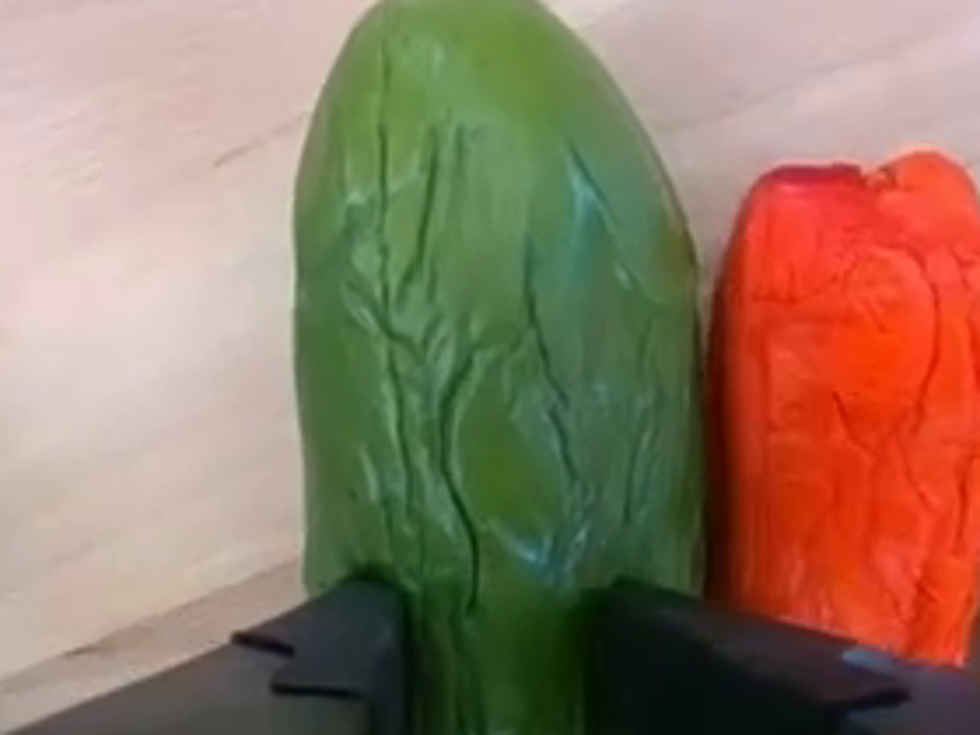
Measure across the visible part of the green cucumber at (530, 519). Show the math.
Physical size ≈ 3.6 cm
Endpoints: (302, 519), (701, 519)
Apparent size = 701 - 302 = 399 px
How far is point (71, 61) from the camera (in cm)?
13.1
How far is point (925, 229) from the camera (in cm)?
10.1
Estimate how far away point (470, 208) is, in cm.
9.2
